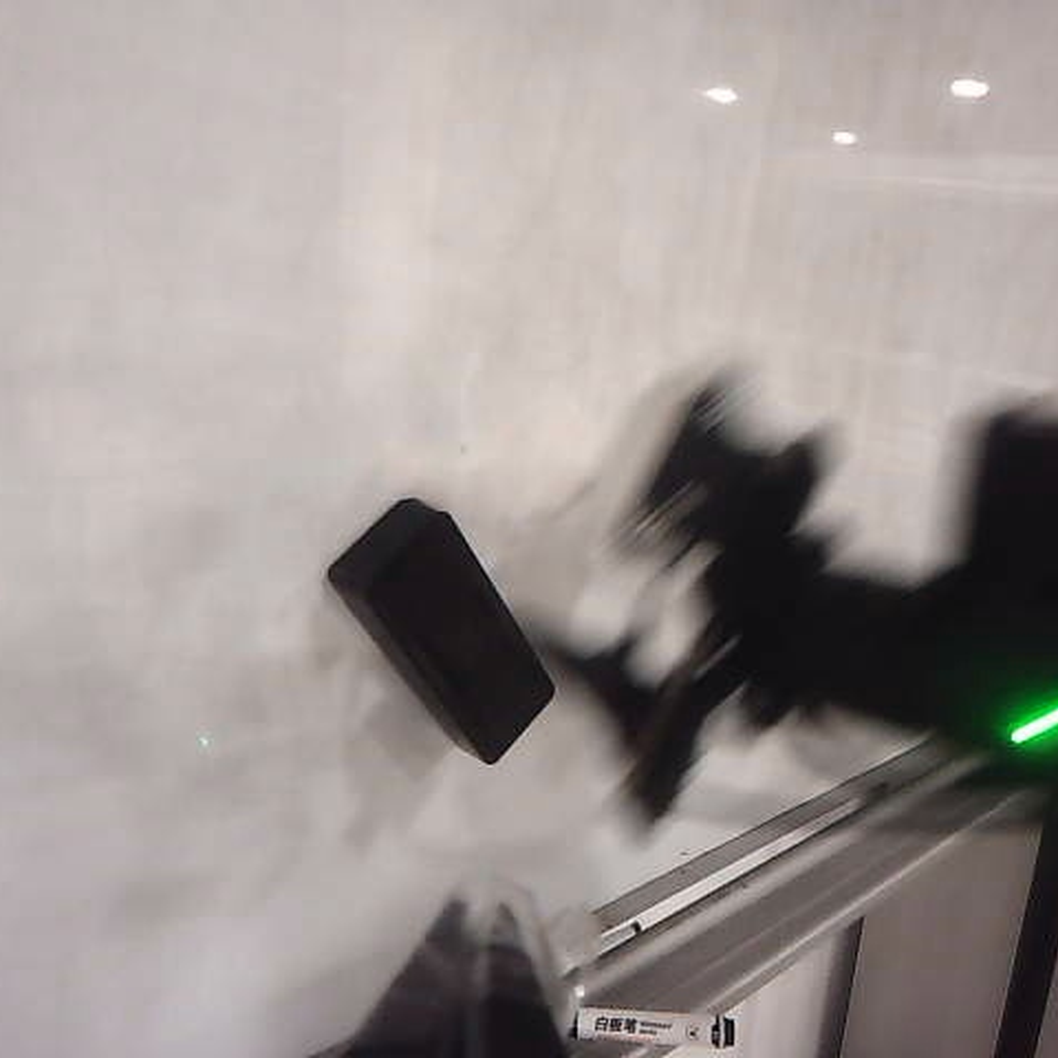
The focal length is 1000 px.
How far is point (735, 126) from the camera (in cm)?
49.5
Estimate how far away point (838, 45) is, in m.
0.533
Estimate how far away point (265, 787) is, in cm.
41.3
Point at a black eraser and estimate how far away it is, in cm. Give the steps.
Location: (408, 578)
Endpoints: (398, 668), (498, 591)
Size in pixels = √((498 - 398)² + (668 - 591)²) = 126 px
Real size ≈ 5.5 cm
Distance = focal length × real size / size in pixels = 1000 × 5.5 / 126 = 43.7 cm
